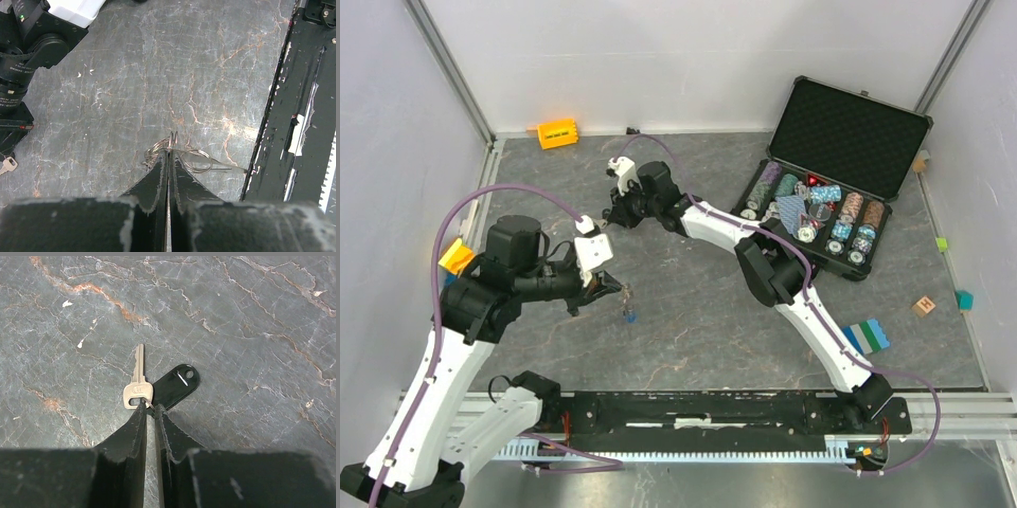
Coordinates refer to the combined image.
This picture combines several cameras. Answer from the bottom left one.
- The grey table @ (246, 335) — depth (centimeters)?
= 16.8
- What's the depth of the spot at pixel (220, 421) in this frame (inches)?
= 6.2
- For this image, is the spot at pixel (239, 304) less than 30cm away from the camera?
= yep
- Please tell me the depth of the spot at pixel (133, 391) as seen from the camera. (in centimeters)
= 17.1
